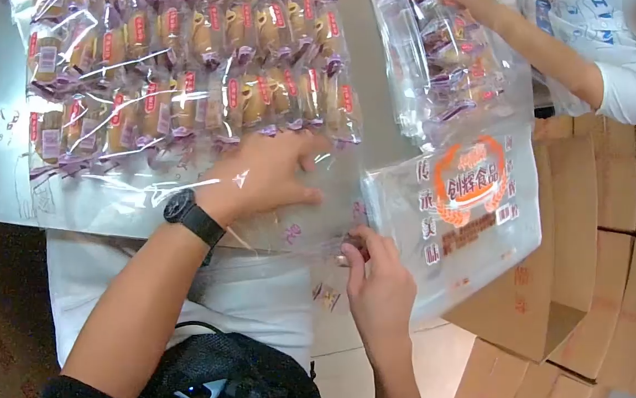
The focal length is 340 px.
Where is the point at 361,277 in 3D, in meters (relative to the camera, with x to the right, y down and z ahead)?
(0.052, 0.091, 0.390)

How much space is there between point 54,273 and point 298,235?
1.227 feet

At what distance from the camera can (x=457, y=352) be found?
1449 mm

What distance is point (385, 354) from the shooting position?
0.346 m

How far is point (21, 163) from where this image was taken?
0.262 metres

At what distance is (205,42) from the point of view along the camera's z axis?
292mm

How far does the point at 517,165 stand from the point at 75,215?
681mm

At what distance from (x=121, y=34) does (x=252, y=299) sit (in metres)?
0.378

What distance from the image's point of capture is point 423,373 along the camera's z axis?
151.8 cm

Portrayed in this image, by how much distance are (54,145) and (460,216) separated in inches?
20.73

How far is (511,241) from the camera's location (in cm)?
54.7

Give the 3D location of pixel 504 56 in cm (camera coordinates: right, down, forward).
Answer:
(36.7, -27.7, 54.7)

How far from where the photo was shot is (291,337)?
44.8 centimetres

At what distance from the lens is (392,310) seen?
35.3 cm

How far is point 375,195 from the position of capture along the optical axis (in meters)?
0.415

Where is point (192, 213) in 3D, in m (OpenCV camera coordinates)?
(-0.103, 0.012, 0.267)
